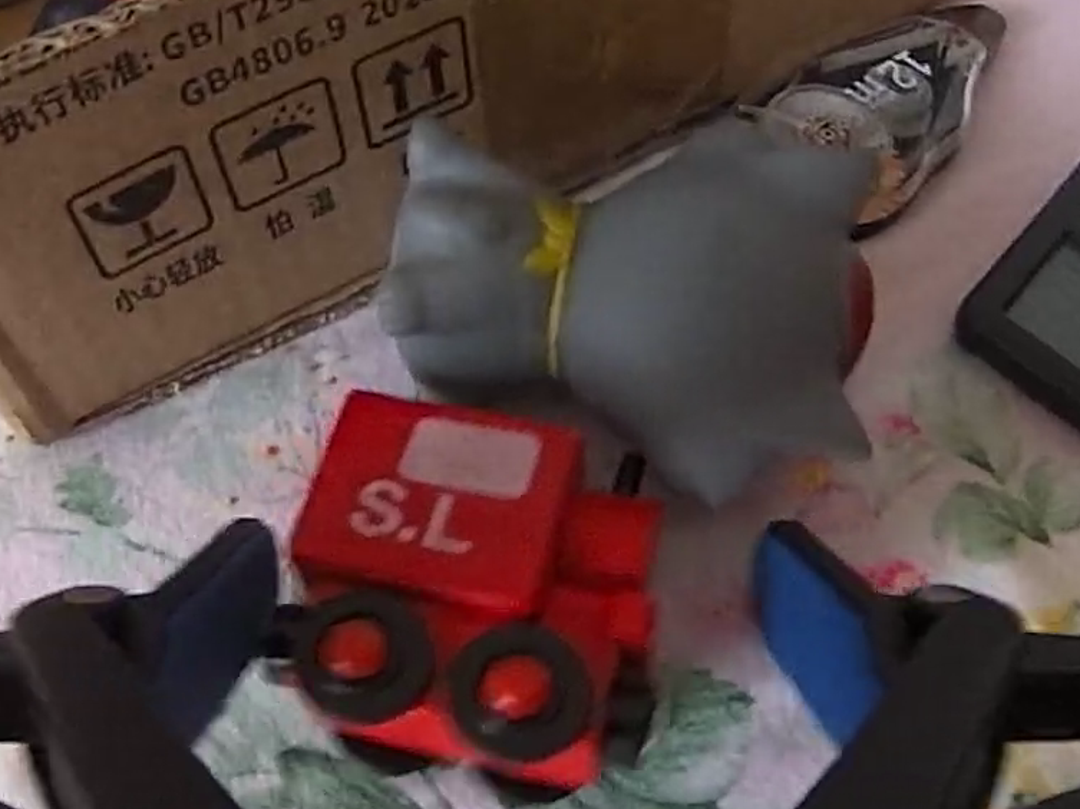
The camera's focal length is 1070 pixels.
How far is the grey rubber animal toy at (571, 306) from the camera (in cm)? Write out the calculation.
True size ≈ 6.9 cm
Edges: (374, 302), (852, 314)
Size in pixels = √((852 - 374)² + (314 - 302)²) = 478 px
Depth = focal length × true size / size in pixels = 1070 × 6.9 / 478 = 15.4 cm
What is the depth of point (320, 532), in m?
0.14
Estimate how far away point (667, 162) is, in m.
0.16
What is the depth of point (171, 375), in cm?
18.1
